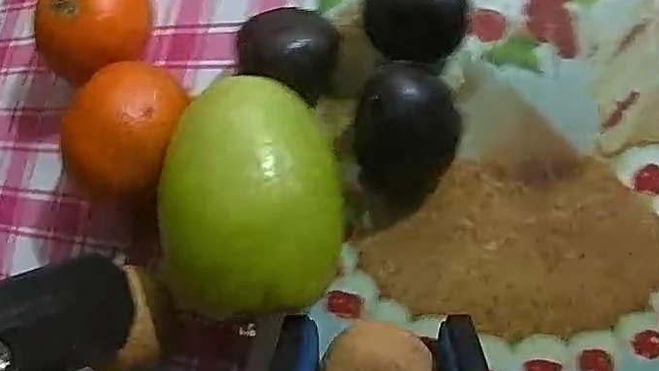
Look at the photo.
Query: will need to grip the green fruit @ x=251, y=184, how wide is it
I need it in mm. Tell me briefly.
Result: That'd be about 36 millimetres.
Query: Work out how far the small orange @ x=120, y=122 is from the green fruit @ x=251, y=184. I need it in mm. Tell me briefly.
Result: Approximately 37 millimetres.
